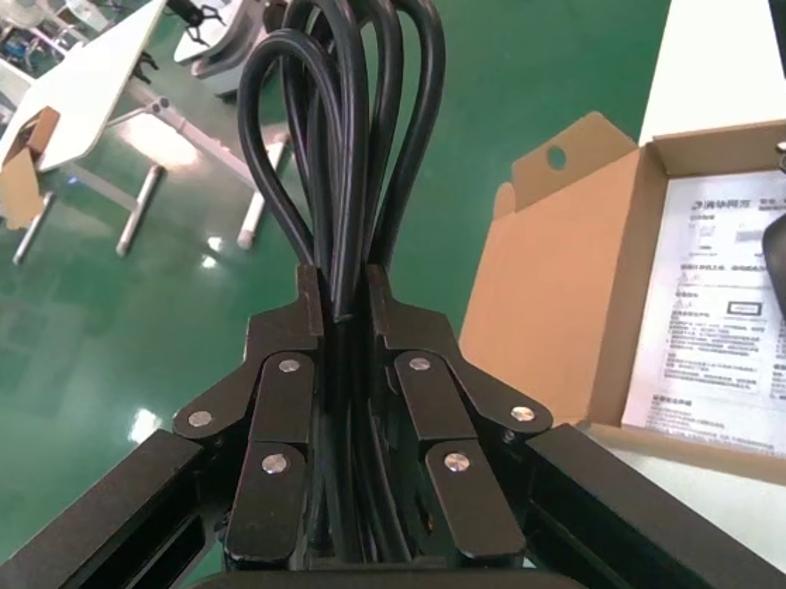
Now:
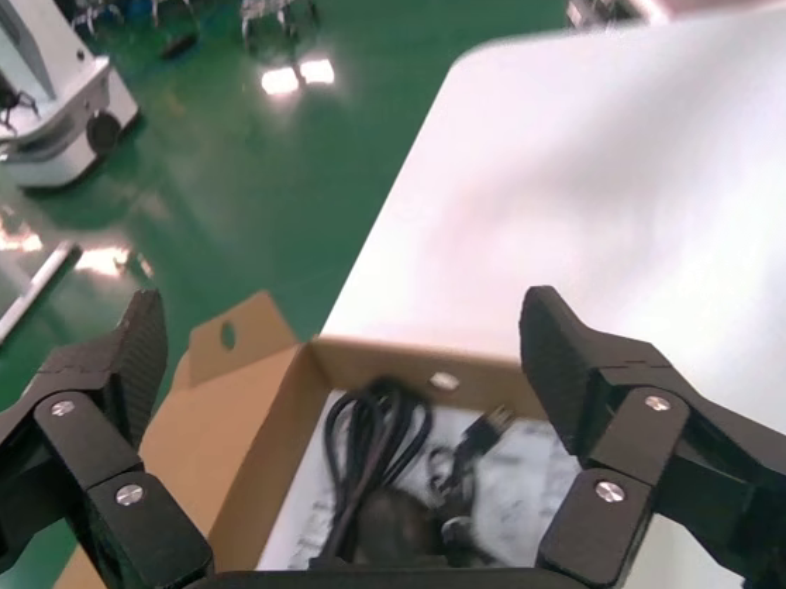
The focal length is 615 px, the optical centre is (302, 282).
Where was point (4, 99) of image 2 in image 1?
[191, 17]
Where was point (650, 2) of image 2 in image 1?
out of view
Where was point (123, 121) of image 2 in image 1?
[292, 4]
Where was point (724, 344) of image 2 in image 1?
out of view
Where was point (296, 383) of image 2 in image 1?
[645, 178]
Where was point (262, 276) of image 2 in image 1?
[475, 119]
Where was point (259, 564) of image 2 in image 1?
[645, 317]
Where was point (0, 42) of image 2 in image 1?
out of view
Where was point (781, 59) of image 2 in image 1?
out of view
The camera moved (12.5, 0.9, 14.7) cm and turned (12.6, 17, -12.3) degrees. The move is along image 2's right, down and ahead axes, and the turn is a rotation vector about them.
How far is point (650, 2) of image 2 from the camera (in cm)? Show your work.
Match in image 1: out of view, so can't triangulate
Estimated depth ~ 111.2 cm
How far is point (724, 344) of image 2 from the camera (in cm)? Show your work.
Match in image 1: out of view, so can't triangulate
Estimated depth ~ 36.2 cm
